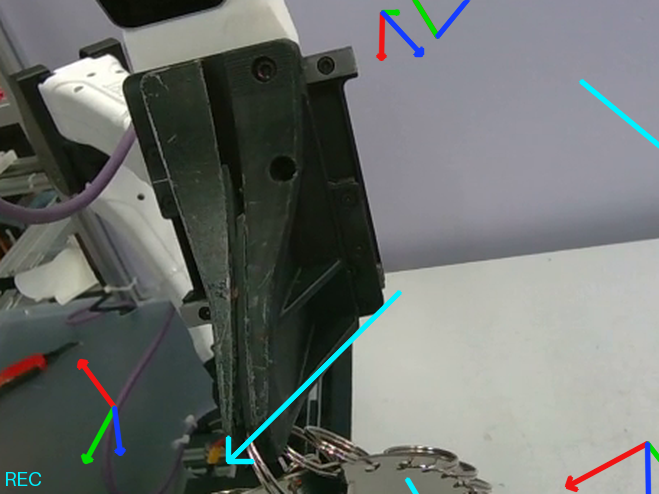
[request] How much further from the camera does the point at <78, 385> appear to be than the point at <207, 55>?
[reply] 534 mm.
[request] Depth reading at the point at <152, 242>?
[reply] 502 mm.
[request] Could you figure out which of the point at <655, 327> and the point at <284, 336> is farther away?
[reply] The point at <655, 327>.
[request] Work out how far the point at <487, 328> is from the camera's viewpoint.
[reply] 655 mm.
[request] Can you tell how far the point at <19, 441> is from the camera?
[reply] 651 mm.
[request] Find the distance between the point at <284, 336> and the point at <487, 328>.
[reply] 549 mm.
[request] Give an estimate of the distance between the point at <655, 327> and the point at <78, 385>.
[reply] 680 mm.
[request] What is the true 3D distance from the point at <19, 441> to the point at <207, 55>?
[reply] 641 mm.
